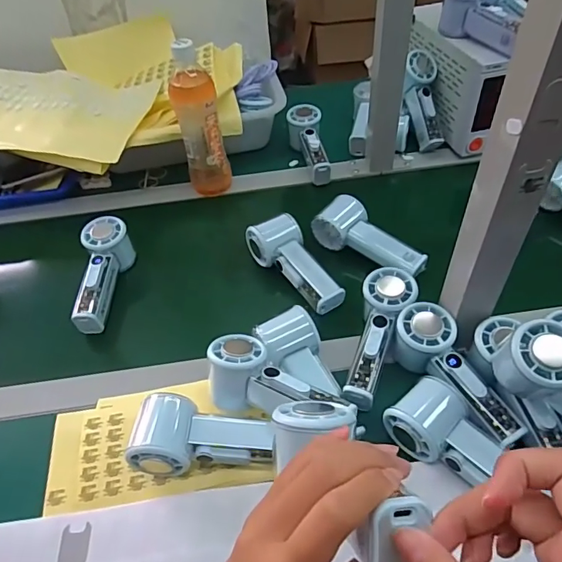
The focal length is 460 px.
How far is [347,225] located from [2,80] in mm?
643

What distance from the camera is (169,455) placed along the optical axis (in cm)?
40.3

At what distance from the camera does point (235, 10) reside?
2.745 ft

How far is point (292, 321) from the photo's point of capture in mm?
483

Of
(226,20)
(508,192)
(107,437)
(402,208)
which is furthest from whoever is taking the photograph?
(402,208)

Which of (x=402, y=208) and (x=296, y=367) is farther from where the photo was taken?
(x=402, y=208)

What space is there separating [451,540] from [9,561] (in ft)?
1.237

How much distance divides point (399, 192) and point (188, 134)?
1.571 feet

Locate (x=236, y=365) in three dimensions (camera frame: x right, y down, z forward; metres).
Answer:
(-0.042, 0.080, 0.431)

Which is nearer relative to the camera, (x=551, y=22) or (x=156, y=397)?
(x=551, y=22)

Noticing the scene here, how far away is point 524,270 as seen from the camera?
0.809 m

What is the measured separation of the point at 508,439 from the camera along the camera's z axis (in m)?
0.401

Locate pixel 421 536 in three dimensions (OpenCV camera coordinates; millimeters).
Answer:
(59, 107, 190)

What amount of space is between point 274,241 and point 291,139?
0.897ft

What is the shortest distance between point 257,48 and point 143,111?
283 millimetres

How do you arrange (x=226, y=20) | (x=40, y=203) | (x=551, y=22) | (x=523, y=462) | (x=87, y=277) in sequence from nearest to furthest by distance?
1. (x=523, y=462)
2. (x=551, y=22)
3. (x=87, y=277)
4. (x=40, y=203)
5. (x=226, y=20)

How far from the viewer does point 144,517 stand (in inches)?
15.49

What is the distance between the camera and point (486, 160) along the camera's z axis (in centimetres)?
35.9

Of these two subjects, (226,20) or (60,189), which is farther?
(226,20)

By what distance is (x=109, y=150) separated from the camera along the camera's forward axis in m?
0.649

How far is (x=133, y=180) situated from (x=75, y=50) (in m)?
0.268

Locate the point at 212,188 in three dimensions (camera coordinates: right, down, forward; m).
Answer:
(-0.107, -0.144, 0.711)

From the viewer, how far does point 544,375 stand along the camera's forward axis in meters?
0.369
